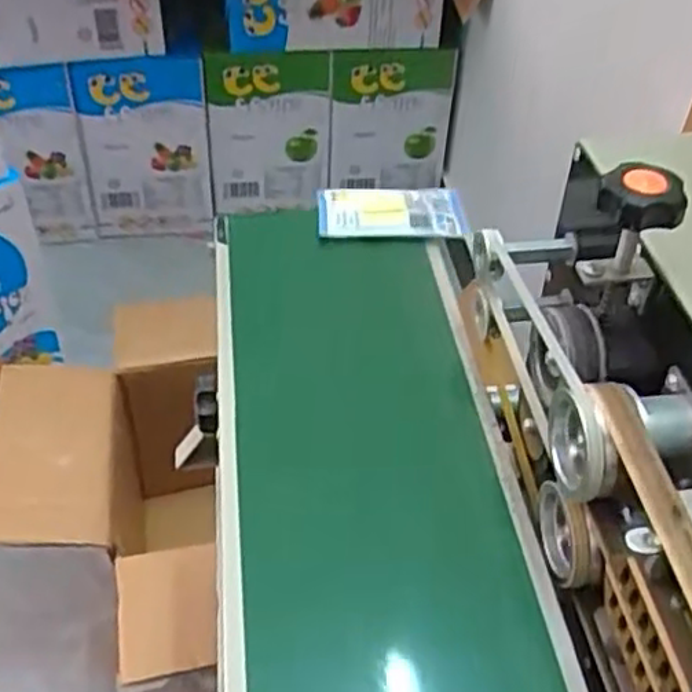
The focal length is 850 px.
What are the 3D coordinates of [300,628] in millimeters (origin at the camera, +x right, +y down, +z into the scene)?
(-37, 228, 699)

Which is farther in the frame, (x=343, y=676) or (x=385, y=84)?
(x=385, y=84)

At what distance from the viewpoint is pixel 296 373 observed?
1.970ft

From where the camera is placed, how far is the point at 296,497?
2.150ft

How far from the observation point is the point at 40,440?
923 mm

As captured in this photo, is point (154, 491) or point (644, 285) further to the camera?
point (154, 491)

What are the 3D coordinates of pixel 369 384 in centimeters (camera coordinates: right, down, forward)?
(1.6, 2.7, 59.9)

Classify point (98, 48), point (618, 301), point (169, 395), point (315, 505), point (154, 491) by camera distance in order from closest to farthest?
point (618, 301)
point (315, 505)
point (169, 395)
point (154, 491)
point (98, 48)

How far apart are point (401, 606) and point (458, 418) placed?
18.0 centimetres

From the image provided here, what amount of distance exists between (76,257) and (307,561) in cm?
112.1

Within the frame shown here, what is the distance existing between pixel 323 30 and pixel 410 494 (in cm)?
120.1

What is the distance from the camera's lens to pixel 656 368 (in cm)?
39.3

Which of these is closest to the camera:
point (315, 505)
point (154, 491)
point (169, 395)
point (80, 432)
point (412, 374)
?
point (412, 374)

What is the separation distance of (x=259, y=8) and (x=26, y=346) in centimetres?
71.5

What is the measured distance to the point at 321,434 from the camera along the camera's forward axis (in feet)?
2.047

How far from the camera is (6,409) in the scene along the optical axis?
95.5cm

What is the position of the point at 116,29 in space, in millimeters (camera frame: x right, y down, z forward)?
(-387, -534, 1432)

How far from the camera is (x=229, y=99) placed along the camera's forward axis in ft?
5.312

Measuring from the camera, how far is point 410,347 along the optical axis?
22.93 inches

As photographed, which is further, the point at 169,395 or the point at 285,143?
the point at 285,143

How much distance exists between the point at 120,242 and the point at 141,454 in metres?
0.655

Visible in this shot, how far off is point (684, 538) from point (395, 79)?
1.392 m

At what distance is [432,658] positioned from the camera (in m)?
0.689
